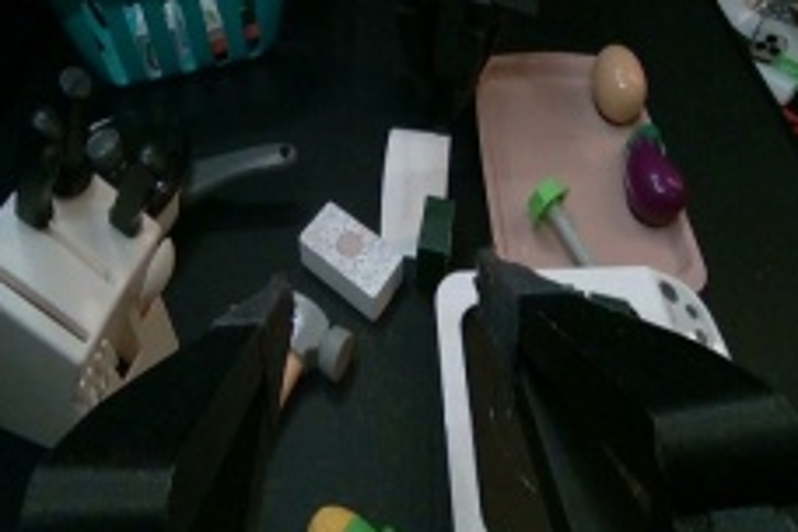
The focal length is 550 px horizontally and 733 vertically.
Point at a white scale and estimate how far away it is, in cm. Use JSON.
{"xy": [456, 425], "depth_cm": 30.0}
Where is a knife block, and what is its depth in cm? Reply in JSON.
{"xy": [50, 278], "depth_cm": 24.9}
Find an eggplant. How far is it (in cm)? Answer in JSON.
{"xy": [656, 180], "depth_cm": 39.5}
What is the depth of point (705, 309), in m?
0.342
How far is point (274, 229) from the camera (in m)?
0.419
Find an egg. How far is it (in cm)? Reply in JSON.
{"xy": [624, 82], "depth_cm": 45.4}
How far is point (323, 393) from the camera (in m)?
0.346
